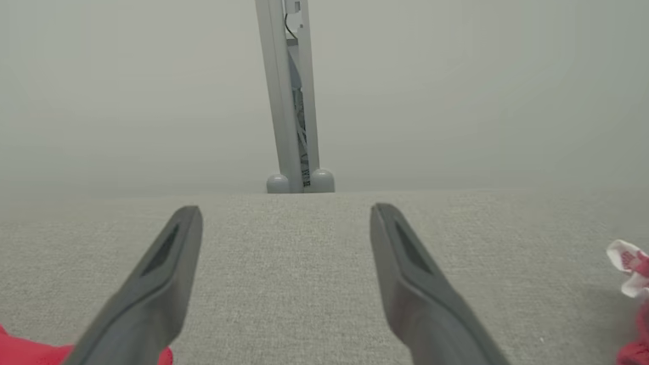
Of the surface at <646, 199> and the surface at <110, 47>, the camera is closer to the surface at <646, 199>.
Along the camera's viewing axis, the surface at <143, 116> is 67 cm out.
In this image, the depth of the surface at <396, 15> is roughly 59 cm.
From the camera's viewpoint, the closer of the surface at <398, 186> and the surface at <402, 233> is the surface at <402, 233>.
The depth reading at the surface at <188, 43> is 61 cm.
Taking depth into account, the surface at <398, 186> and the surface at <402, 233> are 62 cm apart.
